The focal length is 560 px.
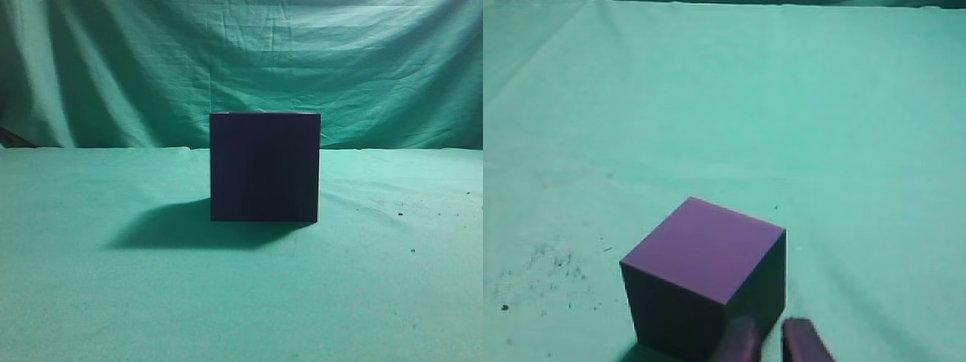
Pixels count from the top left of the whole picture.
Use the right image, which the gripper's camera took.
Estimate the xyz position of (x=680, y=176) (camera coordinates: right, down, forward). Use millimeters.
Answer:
(-31, -3, 398)

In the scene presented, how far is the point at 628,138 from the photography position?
1.452 ft

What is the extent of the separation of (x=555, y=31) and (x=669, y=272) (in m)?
0.46

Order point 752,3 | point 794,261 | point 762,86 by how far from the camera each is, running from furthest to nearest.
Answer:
point 752,3, point 762,86, point 794,261

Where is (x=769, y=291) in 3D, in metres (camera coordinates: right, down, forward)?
(0.022, 0.053, 0.268)

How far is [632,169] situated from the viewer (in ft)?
1.34

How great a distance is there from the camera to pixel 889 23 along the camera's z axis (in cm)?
59.7

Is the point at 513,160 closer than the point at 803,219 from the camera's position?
No

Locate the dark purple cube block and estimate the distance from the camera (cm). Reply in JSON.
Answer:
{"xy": [702, 278], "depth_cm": 24.1}

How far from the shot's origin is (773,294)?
0.893 ft

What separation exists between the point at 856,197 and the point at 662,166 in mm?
141

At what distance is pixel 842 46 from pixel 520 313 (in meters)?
0.40

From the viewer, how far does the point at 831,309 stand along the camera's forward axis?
0.29 m

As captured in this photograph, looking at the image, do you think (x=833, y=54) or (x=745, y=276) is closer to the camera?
(x=745, y=276)

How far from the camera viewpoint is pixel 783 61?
1.772 feet

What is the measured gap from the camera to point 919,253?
0.32m

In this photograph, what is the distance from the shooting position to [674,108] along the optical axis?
1.564ft

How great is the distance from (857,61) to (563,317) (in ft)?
1.18
